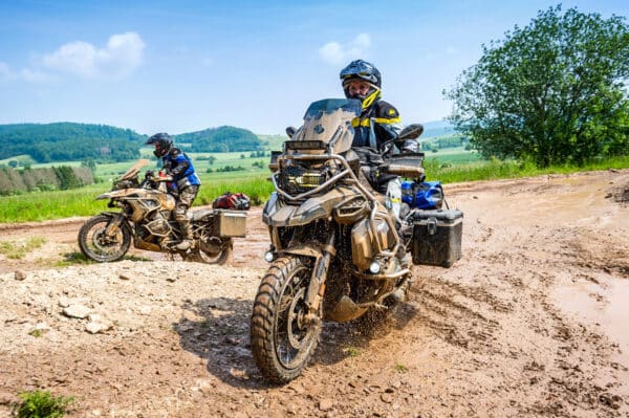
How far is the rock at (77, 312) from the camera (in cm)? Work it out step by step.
Edges: (62, 309), (90, 313)
Physical size: about 27.2 cm
Size in the image = sqrt((90 - 62)^2 + (313 - 309)^2) = 28 px
Focal length: about 500 px
Depth = focal length * physical size / size in the image = 500 * 27.2 / 28 = 485.7 cm
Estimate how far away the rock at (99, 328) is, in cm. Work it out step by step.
Edges: (84, 327), (111, 327)
Physical size: about 25.3 cm
Size in the image = 111 - 84 = 27 px
Depth = focal length * physical size / size in the image = 500 * 25.3 / 27 = 468.5 cm
